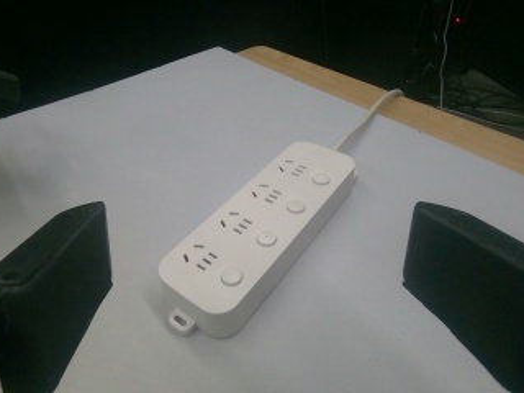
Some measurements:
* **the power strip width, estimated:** 7 cm
